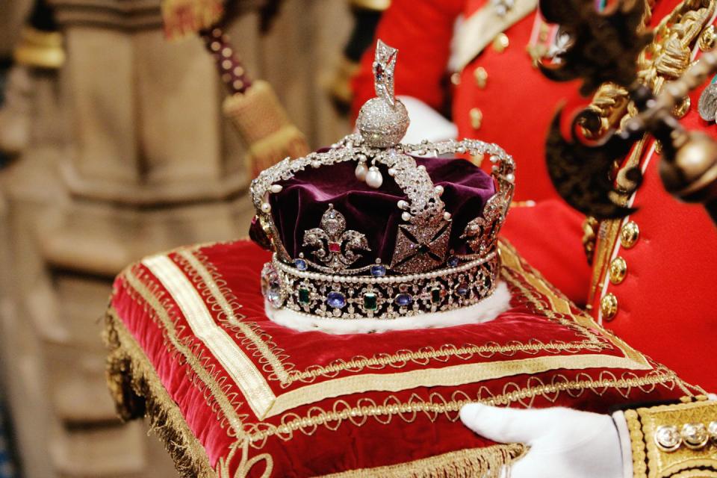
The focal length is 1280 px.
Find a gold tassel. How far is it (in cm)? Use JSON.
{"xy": [264, 127], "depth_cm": 192.2}
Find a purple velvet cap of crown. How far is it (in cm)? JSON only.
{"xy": [373, 205], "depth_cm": 120.4}
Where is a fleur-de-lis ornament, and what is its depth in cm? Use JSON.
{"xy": [335, 241], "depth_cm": 120.5}
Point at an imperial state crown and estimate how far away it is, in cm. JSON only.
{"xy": [381, 219], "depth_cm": 120.5}
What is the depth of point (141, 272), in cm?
142.9
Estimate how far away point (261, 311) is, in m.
1.290
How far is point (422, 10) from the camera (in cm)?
185.0
